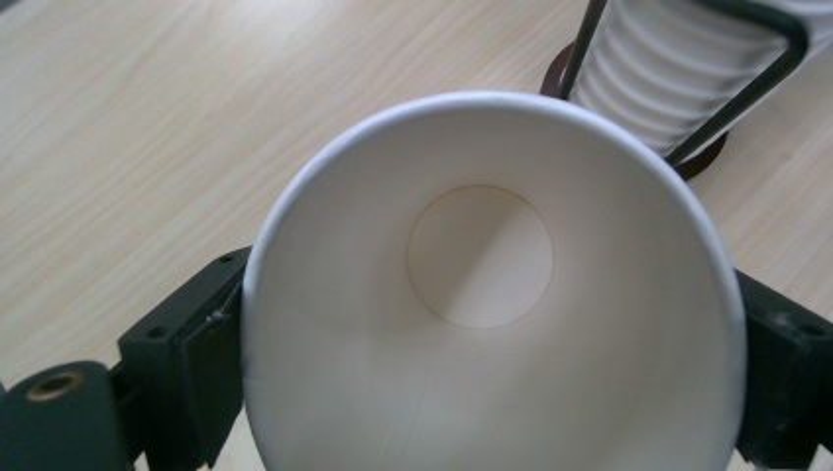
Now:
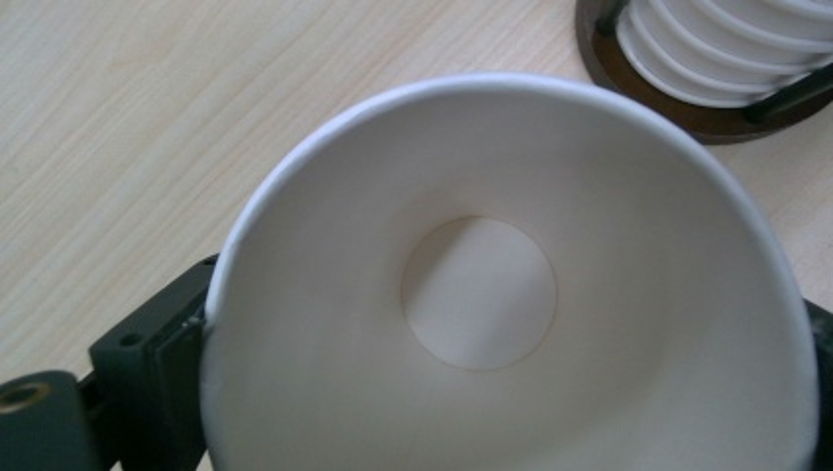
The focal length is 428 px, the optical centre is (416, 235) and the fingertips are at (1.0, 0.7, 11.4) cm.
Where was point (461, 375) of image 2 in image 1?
[465, 333]
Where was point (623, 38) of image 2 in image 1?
[583, 96]
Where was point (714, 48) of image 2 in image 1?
[644, 99]
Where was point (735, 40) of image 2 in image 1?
[655, 95]
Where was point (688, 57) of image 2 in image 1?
[629, 107]
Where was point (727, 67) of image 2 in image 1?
[656, 113]
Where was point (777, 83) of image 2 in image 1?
[690, 125]
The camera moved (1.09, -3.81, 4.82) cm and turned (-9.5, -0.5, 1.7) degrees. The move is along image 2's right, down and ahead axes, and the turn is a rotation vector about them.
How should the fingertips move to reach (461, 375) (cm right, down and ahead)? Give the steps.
In image 1: (465, 333)
Lens distortion: small
With the camera's turn undone = (465, 333) rotated by (9.5, 0.5, -1.7) degrees = (469, 259)
Parallax in y = 259 − 375 = -116 px
Pixels from centre = 259 − 235 = 24 px
Depth = (focal length × move down − pixels from centre × move ahead) / parallax = (428 × (-3.81) − 24 × 4.82) / (-116) = (-1630.68 − 115.68) / (-116) = -1746.36 / (-116) = 15.1 cm
Right of the camera = (x − centre x) × depth / focal length = (461 − 416) × 15.1 / 428 = 1.6 cm
Down from the camera = (y − centre y) × depth / focal length = (375 − 235) × 15.1 / 428 = 4.9 cm
From the fingertips = (right, down, depth) − fingertips = (1.6, 4.9, 15.1) − (1.0, 0.7, 11.4) = (0.6, 4.2, 3.7) cm
Would closing now pinch that exact spot? no
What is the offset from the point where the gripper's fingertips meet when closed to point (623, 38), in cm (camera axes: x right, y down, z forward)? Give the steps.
In image 1: (583, 96)
Lens distortion: small
With the camera's turn undone = (583, 96) rotated by (9.5, 0.5, -1.7) degrees = (594, 6)
Parallax in y = 6 − 38 = -32 px
Pixels from centre = 6 − 235 = -229 px
Depth = (focal length × move down − pixels from centre × move ahead) / parallax = (428 × (-3.81) − (-229) × 4.82) / (-32) = (-1630.68 − (-1103.78)) / (-32) = -526.9 / (-32) = 16.5 cm
Right of the camera ≈ 8.1 cm
Down from the camera ≈ -7.8 cm
From the fingertips = (right, down, depth) − fingertips = (8.1, -7.8, 16.5) − (1.0, 0.7, 11.4) = (7.1, -8.5, 5.1) cm
Would closing now pinch that exact spot? no
